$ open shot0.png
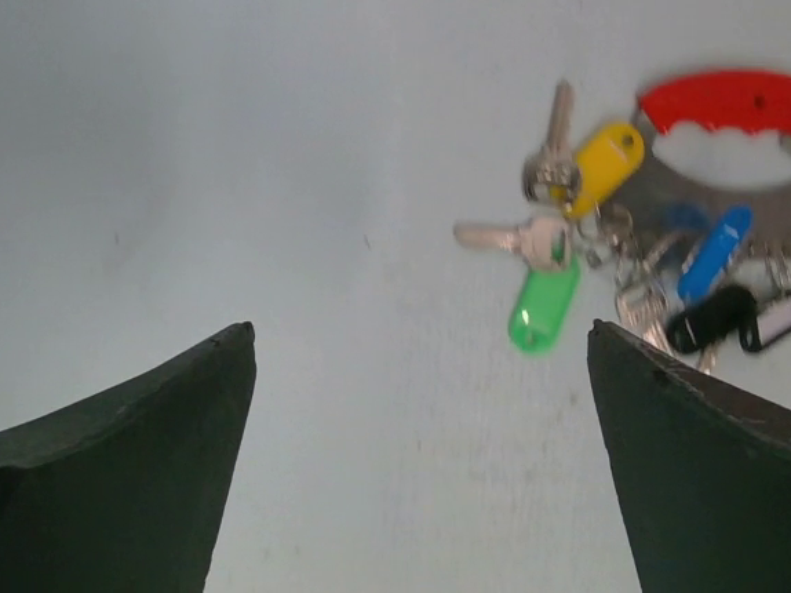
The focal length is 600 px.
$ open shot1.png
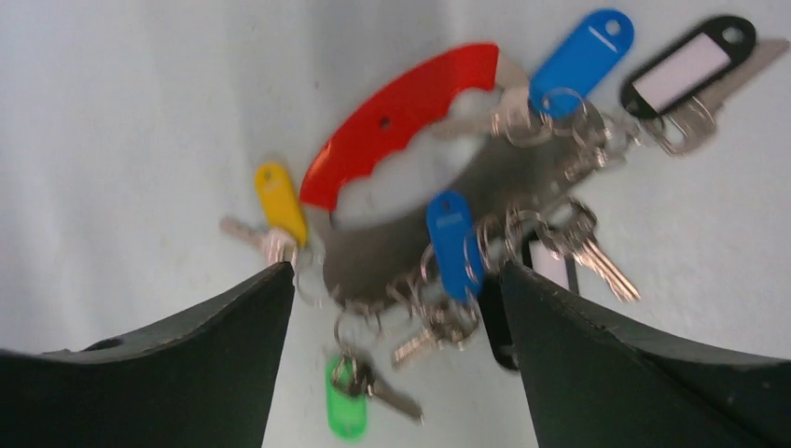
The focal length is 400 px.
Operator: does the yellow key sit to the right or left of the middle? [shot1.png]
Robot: Left
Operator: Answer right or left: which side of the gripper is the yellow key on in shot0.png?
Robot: Right
